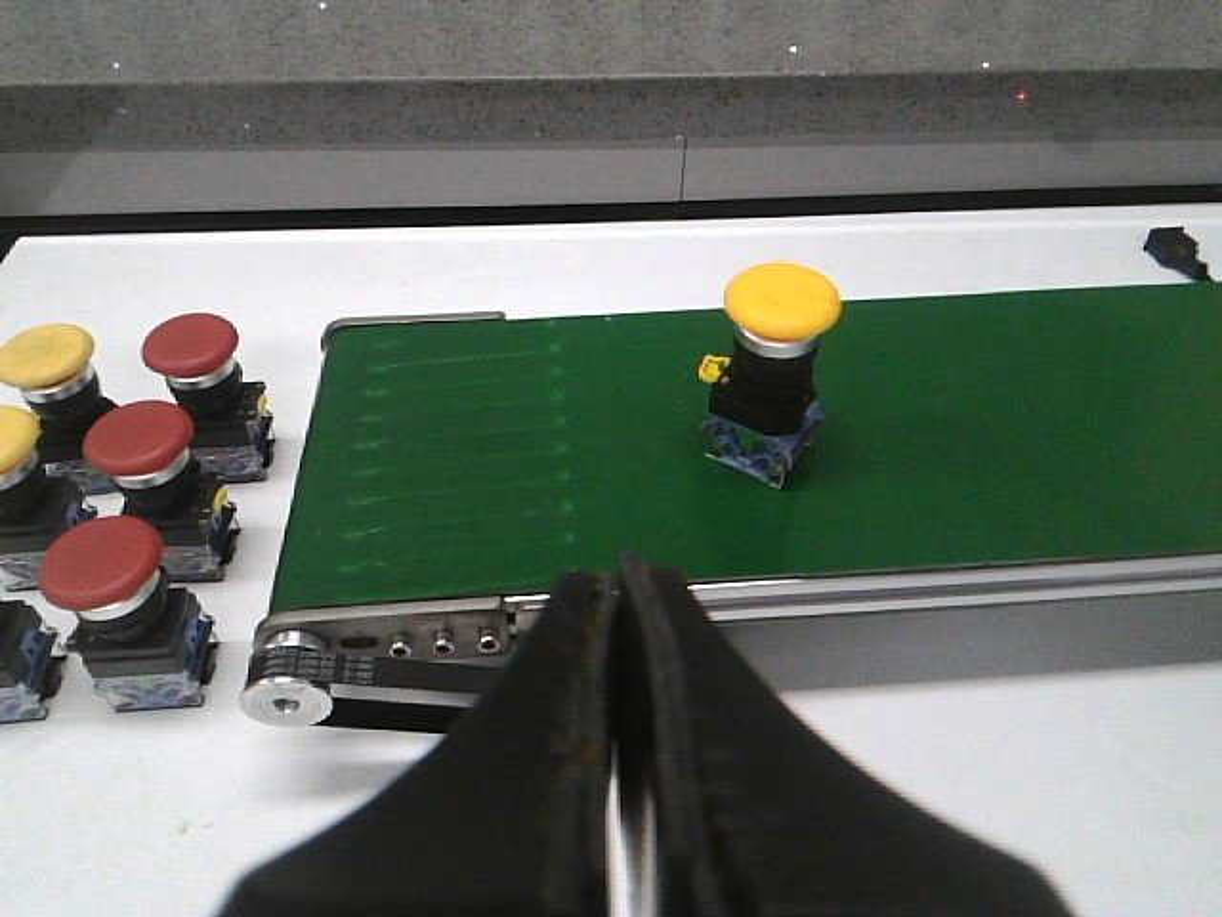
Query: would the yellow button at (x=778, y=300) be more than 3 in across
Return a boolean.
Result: false
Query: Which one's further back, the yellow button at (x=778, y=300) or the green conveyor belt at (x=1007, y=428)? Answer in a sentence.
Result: The green conveyor belt, it's more distant.
